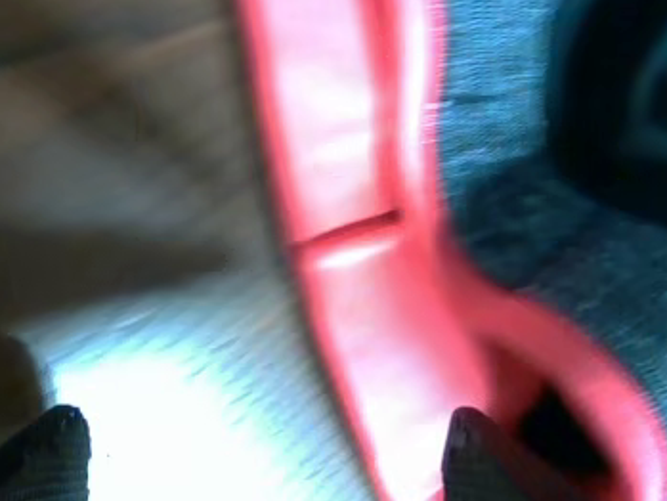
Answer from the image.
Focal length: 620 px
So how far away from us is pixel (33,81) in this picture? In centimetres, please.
Maybe 8.4 centimetres.
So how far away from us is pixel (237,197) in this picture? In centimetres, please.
Maybe 11.1 centimetres.
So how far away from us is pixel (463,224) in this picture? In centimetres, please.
Maybe 14.4 centimetres.
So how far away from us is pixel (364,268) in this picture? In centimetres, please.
Maybe 12.5 centimetres.
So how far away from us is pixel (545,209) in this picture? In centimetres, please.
Maybe 15.5 centimetres.
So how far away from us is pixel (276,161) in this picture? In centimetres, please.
Maybe 11.3 centimetres.
